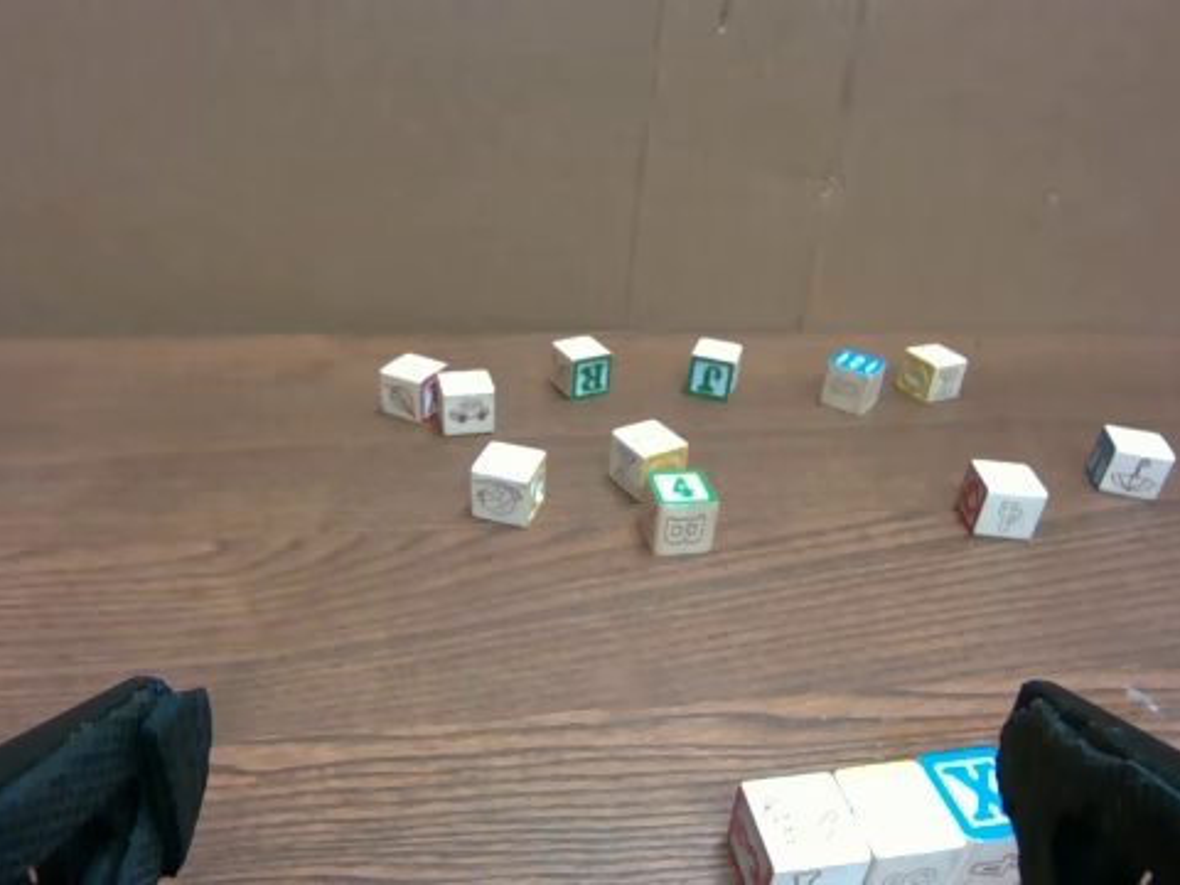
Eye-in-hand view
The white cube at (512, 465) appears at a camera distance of 0.40 metres.
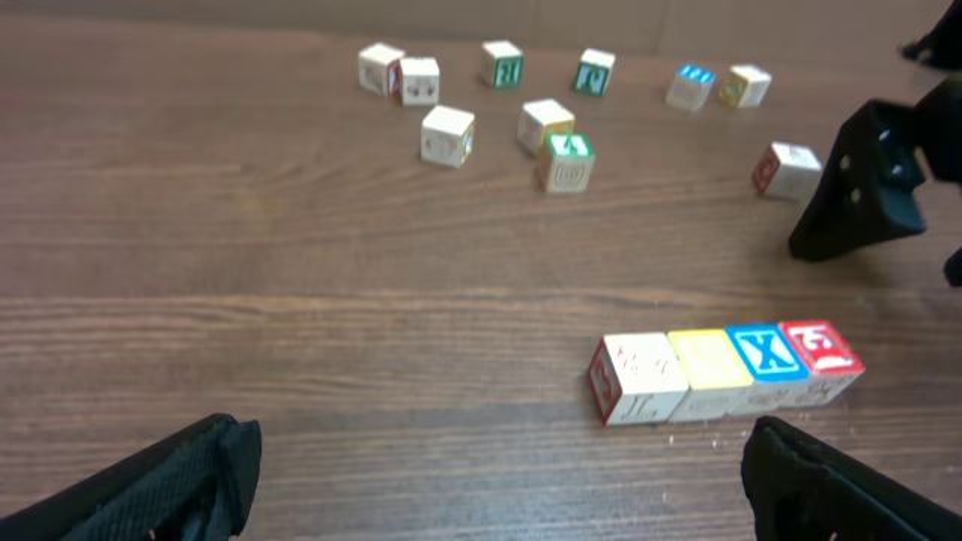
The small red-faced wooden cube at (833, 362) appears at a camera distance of 0.22 metres.
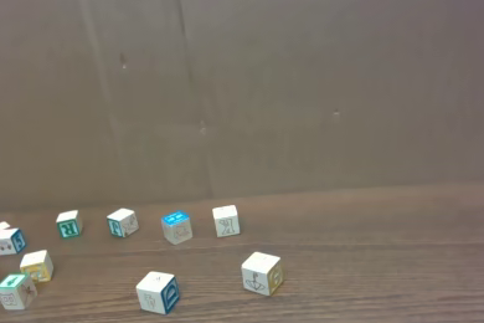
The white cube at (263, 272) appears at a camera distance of 0.39 metres.
